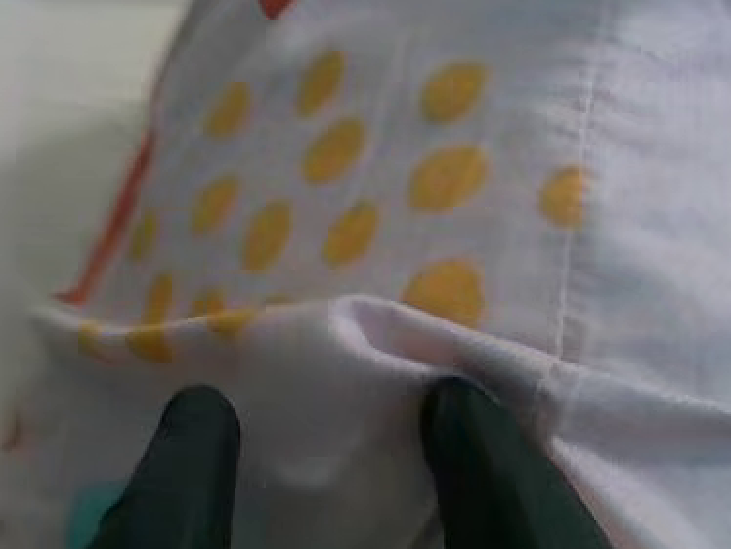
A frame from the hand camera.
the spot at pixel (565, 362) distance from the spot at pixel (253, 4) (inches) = 6
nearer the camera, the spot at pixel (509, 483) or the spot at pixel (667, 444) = spot at pixel (509, 483)
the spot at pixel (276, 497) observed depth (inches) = 5
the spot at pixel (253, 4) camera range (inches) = 9
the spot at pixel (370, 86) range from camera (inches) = 7
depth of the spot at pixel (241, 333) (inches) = 5
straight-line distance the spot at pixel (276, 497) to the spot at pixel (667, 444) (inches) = 2
